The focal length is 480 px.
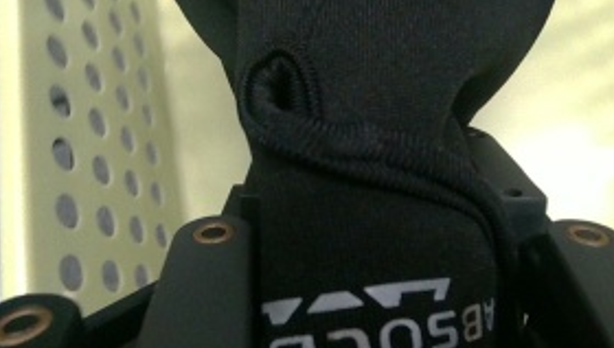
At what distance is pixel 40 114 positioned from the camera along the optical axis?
117mm

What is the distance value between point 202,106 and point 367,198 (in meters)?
0.136

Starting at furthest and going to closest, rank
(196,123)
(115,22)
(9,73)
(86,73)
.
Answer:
(196,123) → (115,22) → (86,73) → (9,73)

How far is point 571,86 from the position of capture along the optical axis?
178mm

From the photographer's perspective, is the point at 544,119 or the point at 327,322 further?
the point at 544,119

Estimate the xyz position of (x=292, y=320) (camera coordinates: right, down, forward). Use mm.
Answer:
(-2, 21, 67)

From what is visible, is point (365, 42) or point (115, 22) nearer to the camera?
point (365, 42)

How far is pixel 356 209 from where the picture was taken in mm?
70

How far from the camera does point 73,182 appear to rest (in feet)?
0.402

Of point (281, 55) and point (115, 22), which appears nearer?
point (281, 55)

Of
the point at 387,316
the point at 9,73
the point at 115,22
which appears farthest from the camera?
the point at 115,22

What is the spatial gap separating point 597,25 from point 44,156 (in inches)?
7.81

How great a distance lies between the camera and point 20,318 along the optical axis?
0.064 metres

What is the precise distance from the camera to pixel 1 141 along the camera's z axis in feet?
0.361

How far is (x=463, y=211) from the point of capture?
0.072 meters

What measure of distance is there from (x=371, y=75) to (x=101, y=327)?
2.15 inches

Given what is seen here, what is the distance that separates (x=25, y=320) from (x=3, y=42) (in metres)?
0.081

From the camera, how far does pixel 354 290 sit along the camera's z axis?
0.067 metres

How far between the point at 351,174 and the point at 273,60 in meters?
0.022

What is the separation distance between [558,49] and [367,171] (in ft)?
0.519

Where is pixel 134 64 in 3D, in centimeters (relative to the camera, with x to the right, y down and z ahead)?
(-6.1, -3.9, 17.3)

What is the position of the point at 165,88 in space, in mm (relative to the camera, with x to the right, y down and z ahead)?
(-55, -34, 193)

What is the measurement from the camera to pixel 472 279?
0.227ft
